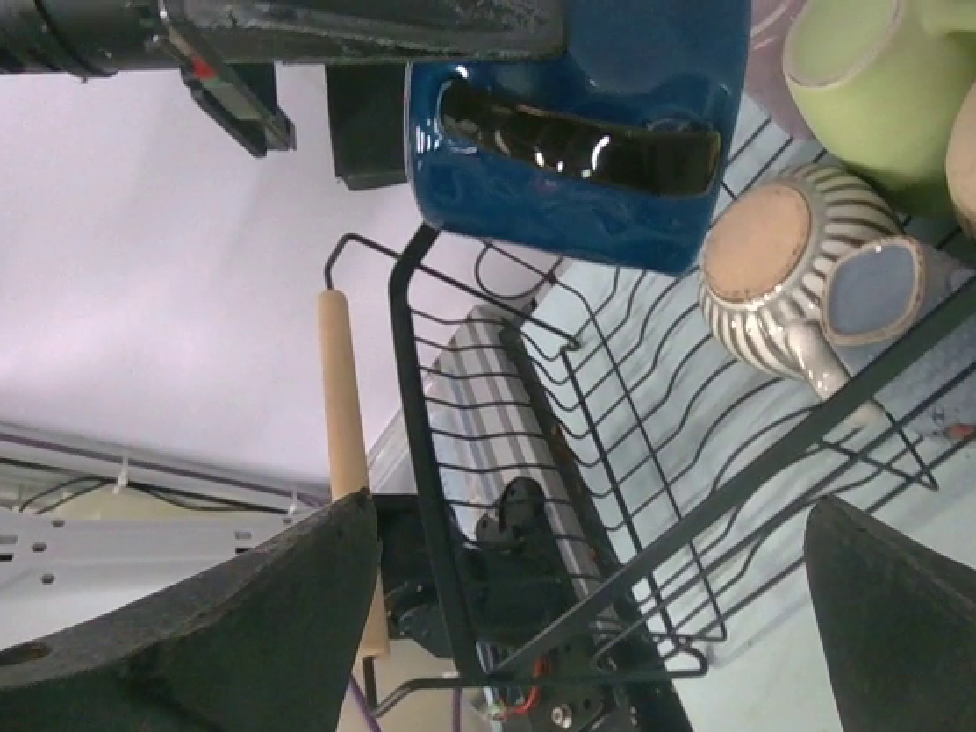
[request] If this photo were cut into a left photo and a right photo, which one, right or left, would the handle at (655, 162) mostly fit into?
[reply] Right
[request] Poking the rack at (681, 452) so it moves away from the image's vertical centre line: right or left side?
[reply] Left
